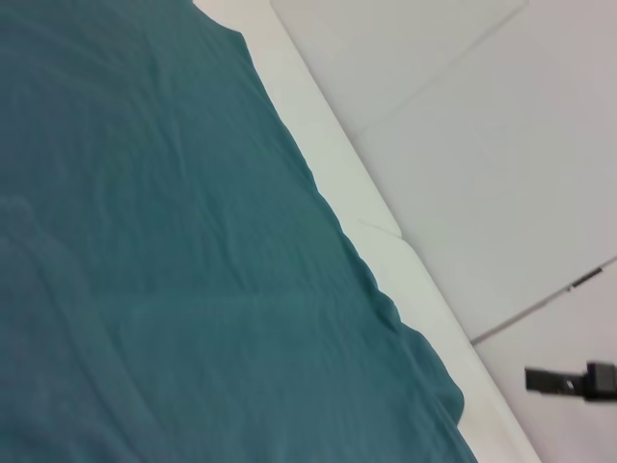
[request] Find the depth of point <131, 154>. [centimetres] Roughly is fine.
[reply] 39 centimetres
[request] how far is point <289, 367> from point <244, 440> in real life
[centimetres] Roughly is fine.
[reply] 8 centimetres
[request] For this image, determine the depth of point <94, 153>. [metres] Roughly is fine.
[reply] 0.36 metres
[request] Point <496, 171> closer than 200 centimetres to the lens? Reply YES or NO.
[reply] YES
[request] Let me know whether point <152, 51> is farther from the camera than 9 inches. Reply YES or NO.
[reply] YES
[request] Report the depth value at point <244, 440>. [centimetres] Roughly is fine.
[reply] 31 centimetres
